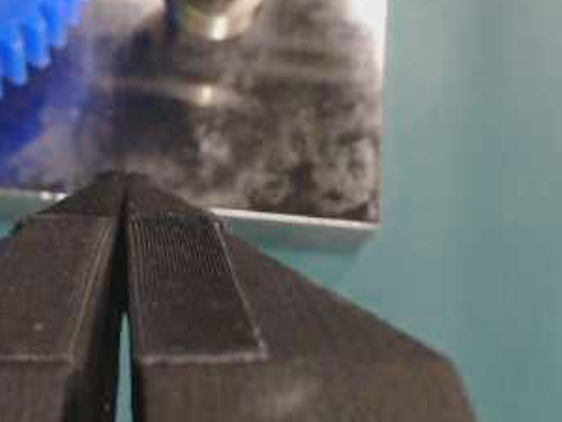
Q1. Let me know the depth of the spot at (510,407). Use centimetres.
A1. 29.7 cm, roughly.

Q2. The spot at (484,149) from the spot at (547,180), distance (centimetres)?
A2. About 1.8 cm, straight-line.

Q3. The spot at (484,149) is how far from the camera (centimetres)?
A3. It's about 31.5 cm away.

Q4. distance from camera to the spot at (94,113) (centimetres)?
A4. Roughly 28.1 cm from the viewpoint.

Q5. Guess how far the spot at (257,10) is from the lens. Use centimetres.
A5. Roughly 29.3 cm from the viewpoint.

